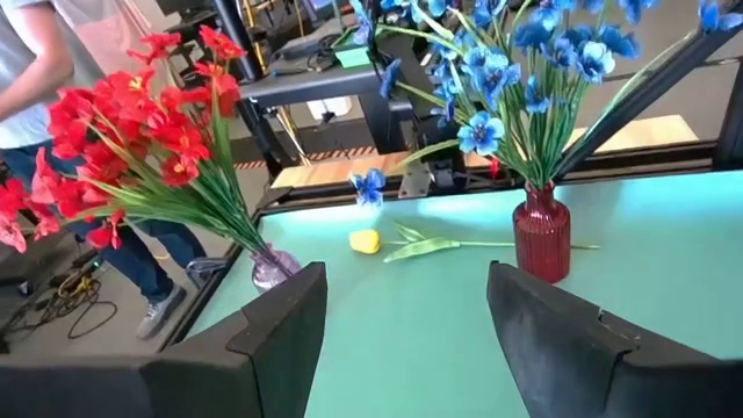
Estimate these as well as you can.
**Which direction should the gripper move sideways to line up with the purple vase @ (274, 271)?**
left

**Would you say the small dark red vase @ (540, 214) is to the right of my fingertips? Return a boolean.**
true

